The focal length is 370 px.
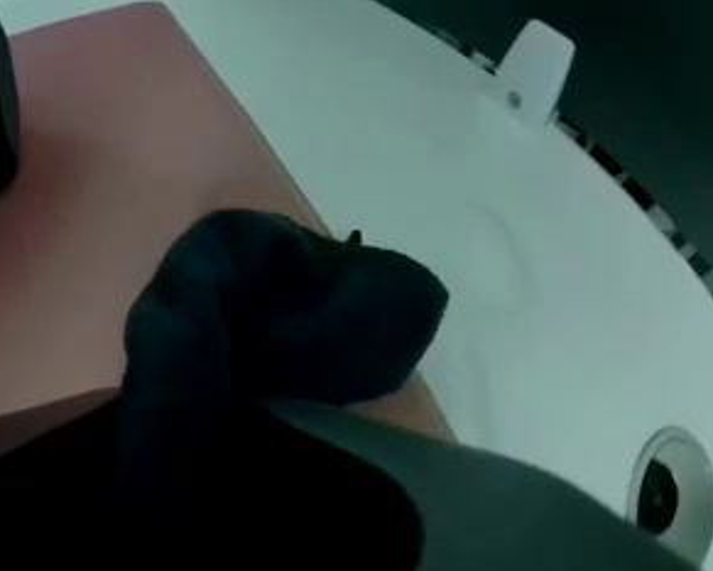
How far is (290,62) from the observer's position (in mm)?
217

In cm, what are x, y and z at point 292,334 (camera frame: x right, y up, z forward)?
(-1.9, -1.5, 11.5)

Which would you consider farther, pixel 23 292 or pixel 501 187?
pixel 501 187

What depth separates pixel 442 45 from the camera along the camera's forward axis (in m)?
0.268

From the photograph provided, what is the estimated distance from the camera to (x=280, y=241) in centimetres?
12.0

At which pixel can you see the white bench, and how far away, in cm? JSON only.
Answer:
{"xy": [434, 175], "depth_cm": 19.2}

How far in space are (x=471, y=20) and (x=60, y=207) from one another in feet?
0.934

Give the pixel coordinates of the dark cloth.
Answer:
[268,307]

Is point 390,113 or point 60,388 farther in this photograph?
point 390,113

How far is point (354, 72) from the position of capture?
0.737ft

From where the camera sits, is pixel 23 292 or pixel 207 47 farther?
pixel 207 47

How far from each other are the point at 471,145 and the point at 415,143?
35mm

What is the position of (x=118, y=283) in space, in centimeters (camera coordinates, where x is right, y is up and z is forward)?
(-8.8, -0.2, 12.1)

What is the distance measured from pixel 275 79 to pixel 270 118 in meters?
0.040

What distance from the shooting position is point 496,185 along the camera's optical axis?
201 millimetres

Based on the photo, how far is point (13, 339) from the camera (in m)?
0.098

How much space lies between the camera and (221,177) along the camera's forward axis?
15.7 cm

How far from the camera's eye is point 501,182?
20.3cm

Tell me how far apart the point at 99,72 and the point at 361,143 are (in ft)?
0.582
